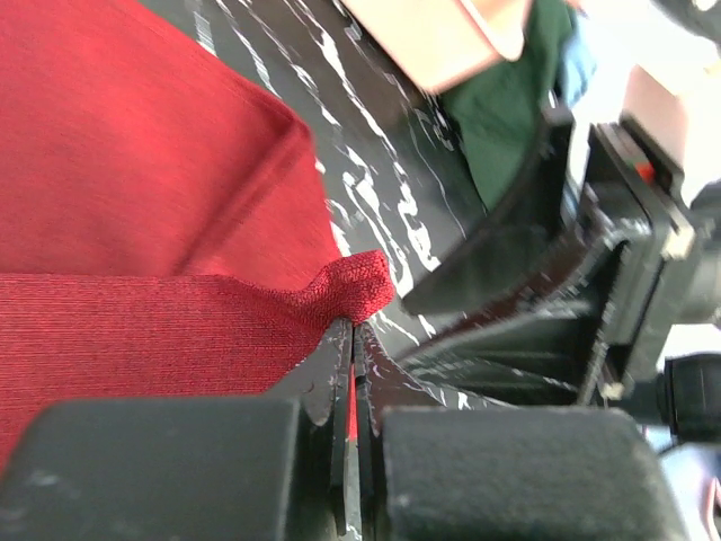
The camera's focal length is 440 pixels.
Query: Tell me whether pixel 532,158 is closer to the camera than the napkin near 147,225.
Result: yes
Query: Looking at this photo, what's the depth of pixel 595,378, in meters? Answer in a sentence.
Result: From the lens, pixel 595,378 is about 0.159 meters away.
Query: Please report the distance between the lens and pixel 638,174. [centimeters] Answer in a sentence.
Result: Pixel 638,174 has a depth from the camera of 13.3 centimeters.
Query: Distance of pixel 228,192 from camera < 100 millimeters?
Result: no
